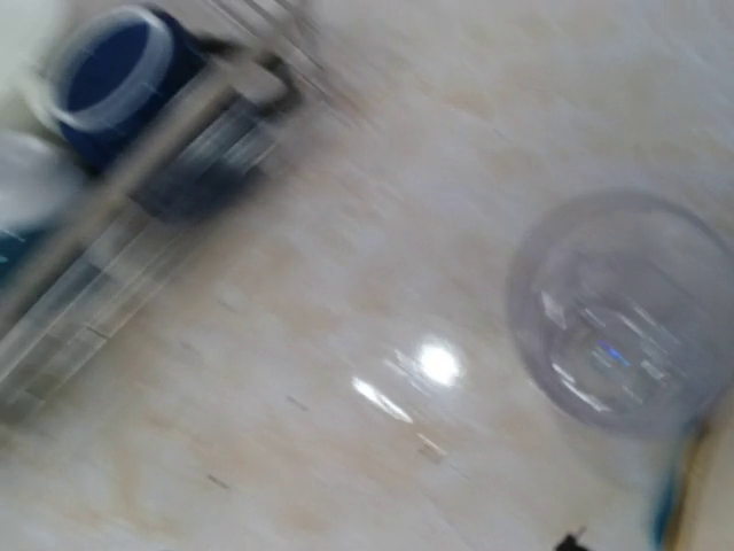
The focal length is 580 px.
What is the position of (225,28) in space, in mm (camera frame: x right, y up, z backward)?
(-100, 183, -406)

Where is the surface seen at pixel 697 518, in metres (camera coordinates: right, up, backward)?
(0.127, -0.092, -0.194)

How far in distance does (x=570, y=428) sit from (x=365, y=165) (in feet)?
0.60

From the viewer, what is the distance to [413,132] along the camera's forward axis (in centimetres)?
33.4

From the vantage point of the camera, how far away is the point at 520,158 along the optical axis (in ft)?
1.02

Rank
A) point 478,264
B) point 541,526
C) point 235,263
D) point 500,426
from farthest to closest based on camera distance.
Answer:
point 235,263, point 478,264, point 500,426, point 541,526

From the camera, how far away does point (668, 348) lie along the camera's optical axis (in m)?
0.26

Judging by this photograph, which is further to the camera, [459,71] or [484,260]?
[459,71]

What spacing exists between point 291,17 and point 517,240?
0.752 ft

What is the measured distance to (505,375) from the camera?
277mm

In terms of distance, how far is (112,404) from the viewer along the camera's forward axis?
13.10 inches

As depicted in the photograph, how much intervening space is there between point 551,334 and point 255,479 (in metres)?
0.17

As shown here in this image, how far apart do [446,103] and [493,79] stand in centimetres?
3.2

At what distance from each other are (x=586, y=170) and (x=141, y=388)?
0.28m

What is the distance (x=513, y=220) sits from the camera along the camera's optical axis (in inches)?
11.85

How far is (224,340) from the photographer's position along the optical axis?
325 millimetres

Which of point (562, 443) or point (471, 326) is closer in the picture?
point (562, 443)

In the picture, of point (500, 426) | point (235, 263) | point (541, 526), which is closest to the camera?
point (541, 526)

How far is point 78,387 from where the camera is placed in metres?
0.34

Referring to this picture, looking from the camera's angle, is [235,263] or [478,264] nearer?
[478,264]

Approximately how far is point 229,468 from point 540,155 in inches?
9.38

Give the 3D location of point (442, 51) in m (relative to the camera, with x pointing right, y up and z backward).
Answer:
(0.050, 0.139, -0.348)

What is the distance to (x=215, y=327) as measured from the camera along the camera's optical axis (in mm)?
329
